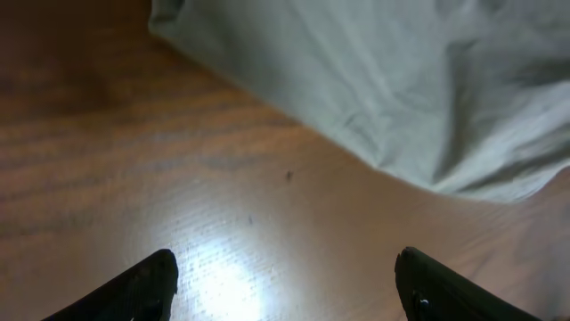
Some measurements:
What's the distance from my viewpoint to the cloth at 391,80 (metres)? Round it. 0.21
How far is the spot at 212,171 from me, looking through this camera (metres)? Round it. 0.17
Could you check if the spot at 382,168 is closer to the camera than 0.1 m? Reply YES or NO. NO
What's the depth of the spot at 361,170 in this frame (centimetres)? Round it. 21
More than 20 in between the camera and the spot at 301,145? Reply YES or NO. NO
